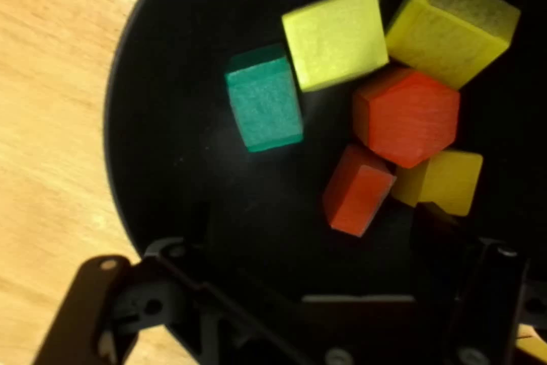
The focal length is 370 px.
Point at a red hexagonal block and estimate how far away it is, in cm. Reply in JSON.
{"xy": [412, 119], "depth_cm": 14.5}
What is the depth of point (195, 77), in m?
0.15
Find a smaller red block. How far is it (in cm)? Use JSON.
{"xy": [361, 197], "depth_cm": 16.5}
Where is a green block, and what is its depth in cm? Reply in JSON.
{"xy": [267, 106], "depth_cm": 14.6}
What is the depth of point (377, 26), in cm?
13.2
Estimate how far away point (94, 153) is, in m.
0.20
